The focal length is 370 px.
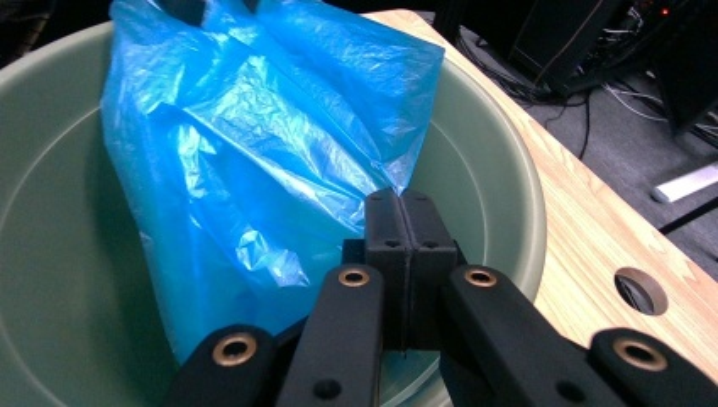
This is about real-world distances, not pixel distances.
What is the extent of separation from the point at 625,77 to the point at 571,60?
20.87 inches

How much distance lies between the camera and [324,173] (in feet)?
0.434

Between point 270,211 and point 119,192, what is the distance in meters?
0.123

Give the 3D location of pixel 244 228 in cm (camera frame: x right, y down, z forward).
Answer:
(-3.8, 0.8, 12.2)

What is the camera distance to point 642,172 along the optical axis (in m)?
1.387

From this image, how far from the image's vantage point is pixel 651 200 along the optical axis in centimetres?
129.6

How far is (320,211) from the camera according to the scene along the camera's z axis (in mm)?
122

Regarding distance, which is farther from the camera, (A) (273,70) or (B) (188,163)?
(A) (273,70)

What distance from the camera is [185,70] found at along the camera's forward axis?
0.156 metres

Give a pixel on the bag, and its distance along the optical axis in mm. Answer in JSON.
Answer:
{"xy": [254, 109], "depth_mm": 148}

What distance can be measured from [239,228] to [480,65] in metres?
1.714

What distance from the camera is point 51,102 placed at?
15.9cm

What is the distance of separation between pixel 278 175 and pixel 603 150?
5.426 ft

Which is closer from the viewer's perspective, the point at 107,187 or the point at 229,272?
the point at 229,272

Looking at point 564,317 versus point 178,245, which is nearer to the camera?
point 178,245

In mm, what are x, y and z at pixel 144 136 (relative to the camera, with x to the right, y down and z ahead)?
(-78, -24, 133)

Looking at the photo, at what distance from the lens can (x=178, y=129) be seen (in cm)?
13.6

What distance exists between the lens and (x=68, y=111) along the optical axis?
0.167 meters
